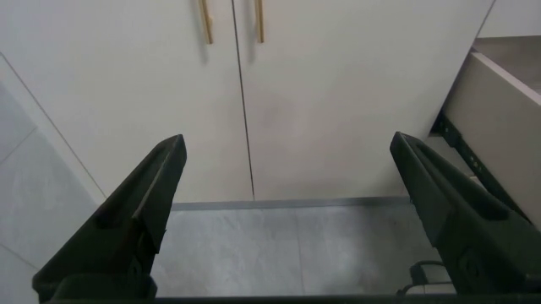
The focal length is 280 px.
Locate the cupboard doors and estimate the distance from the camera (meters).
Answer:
(339, 84), 0.492 meters

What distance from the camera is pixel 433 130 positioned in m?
0.603

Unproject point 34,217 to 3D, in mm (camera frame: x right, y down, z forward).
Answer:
(-465, 124, 539)

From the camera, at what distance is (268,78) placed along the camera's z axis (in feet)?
1.561

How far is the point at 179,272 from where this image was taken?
69.9 cm

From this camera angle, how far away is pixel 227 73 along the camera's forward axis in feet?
1.534

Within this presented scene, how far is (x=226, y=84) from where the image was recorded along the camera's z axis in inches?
18.91

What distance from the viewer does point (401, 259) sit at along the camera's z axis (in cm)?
71.5

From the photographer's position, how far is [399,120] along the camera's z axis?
554 millimetres

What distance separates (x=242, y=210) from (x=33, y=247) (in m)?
0.472

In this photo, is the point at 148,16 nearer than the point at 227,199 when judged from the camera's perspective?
Yes

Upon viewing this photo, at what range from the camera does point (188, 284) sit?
2.235ft

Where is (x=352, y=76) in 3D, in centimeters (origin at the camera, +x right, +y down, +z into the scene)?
(14.6, -13.8, 48.1)

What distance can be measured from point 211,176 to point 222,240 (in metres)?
0.209

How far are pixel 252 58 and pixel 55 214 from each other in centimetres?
54.0

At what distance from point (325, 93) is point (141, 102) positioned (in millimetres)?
336

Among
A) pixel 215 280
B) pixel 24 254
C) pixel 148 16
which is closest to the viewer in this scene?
pixel 148 16

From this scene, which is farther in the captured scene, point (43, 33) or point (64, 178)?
point (64, 178)
